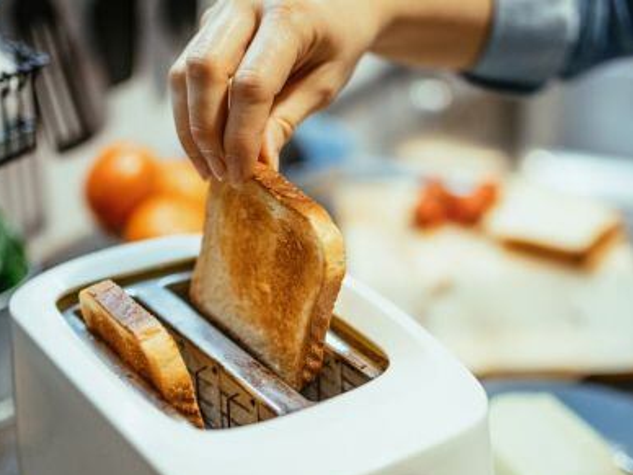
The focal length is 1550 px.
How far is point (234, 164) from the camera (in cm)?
80.2
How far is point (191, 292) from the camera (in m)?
0.851
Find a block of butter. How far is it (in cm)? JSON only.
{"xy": [557, 472], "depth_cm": 91.7}
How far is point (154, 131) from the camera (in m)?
1.394
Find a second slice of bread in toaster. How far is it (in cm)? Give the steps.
Position in the image: (270, 271)
Endpoints: (255, 167), (297, 389)
Apparent size = √((297 - 255)² + (389 - 167)²) = 226 px
Actual size ≈ 11.7 cm
Distance from the camera = focal length · actual size / apparent size = 1550 · 11.7 / 226 = 80.2 cm
